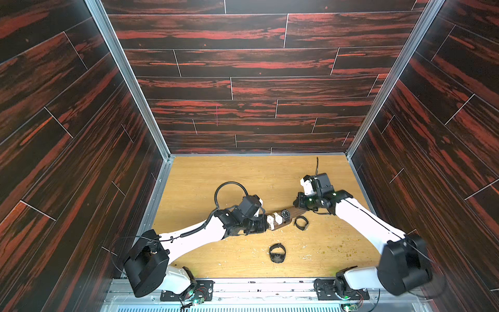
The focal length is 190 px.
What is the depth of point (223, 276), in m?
0.788
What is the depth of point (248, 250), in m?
0.858
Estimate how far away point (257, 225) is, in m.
0.705
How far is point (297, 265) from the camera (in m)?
0.818
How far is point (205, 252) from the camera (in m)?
0.857
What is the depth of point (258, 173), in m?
1.136
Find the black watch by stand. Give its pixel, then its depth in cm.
(295, 223), 92.3 cm
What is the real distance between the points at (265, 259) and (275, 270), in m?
0.059
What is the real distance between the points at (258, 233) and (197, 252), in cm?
33.5
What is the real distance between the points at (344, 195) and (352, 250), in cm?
39.5
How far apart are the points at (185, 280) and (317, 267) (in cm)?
53.8
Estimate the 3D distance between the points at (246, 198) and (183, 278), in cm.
32.1
